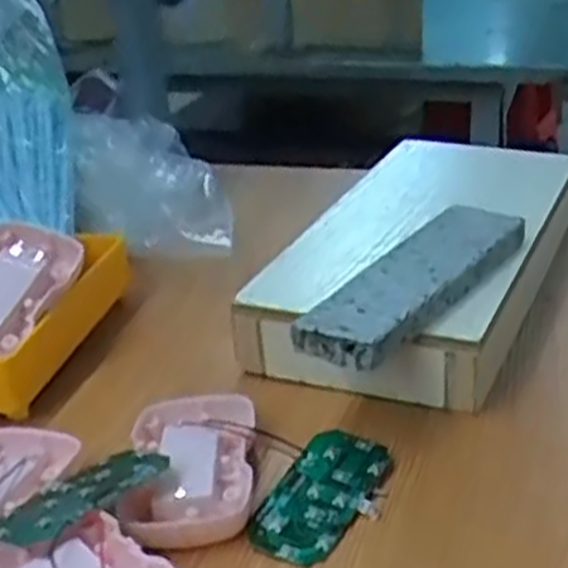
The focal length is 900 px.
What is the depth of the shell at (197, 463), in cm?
39.8
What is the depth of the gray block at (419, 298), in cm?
45.7
